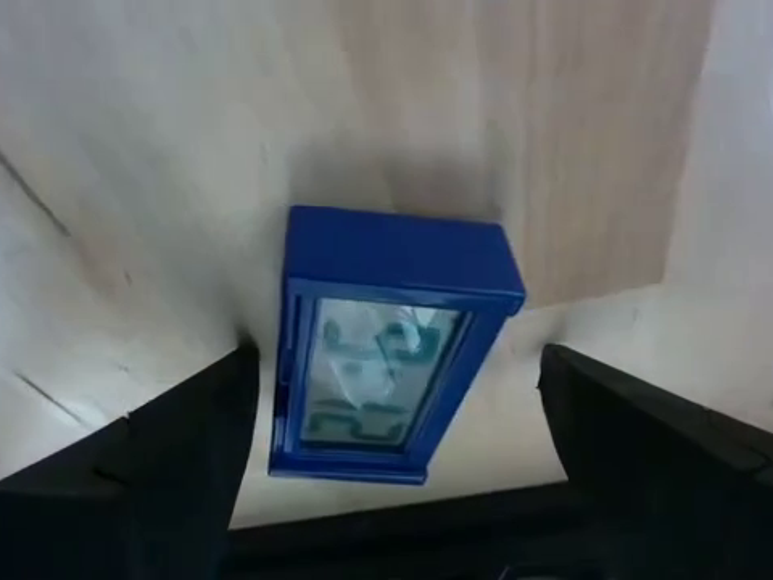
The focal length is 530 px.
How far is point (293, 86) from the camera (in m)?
0.07
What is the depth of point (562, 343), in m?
0.12
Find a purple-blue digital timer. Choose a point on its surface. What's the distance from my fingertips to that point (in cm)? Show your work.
Where the fingertips would meet: at (410, 374), depth ≈ 10.9 cm
Purple-blue digital timer: at (403, 284), depth ≈ 7.7 cm
Ahead = object depth - fingertip depth = 7.7 - 10.9 = -3.2 cm
Right of the fingertips ≈ -0.4 cm
Down from the fingertips ≈ -1.9 cm
Distance = √(ahead² + right² + down²) = √((-3.2)² + (-0.4)² + (-1.9)²) = 3.7 cm
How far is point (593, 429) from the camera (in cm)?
8.6
